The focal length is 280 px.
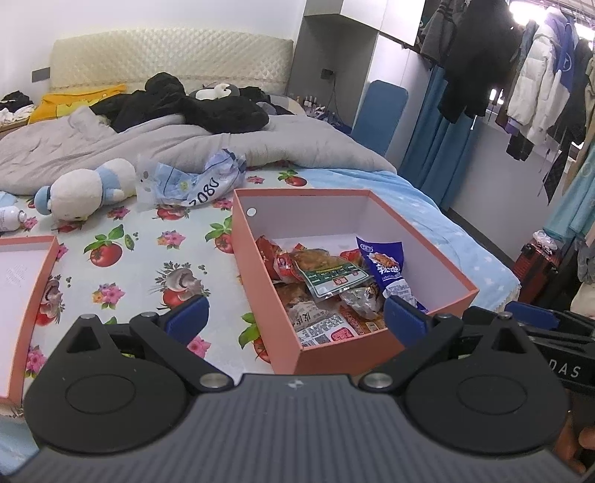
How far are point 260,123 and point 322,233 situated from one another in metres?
0.584

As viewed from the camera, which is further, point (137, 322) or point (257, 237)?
point (257, 237)

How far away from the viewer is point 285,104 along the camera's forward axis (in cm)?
166.0

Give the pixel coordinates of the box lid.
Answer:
(22, 297)

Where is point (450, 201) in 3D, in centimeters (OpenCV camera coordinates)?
(137.0, -28.0, 221.2)

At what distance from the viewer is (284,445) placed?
4.0 centimetres

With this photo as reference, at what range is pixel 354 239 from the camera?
638 millimetres

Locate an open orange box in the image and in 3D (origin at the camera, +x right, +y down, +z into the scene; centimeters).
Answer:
[260,268], at (-4.6, 4.3, 34.0)

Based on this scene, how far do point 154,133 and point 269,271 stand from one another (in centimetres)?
59.2

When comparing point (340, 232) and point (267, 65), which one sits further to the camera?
point (267, 65)

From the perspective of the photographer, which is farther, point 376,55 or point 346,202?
point 376,55

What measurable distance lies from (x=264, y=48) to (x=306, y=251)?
1.859 m

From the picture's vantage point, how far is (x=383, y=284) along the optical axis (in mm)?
436

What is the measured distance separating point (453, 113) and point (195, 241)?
4.914ft

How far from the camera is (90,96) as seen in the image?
1.217m

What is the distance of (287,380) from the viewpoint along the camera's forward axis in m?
0.060

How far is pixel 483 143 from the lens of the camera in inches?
72.24

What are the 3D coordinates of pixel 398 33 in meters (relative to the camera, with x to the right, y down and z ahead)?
(0.751, -1.492, 1.575)

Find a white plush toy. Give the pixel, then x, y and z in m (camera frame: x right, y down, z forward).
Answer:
(89,185), at (-0.433, -0.099, 0.453)

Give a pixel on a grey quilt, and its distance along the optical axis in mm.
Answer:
(185, 141), 728 mm

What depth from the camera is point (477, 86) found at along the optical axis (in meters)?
1.071

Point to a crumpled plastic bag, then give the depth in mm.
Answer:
(193,182), 642 mm
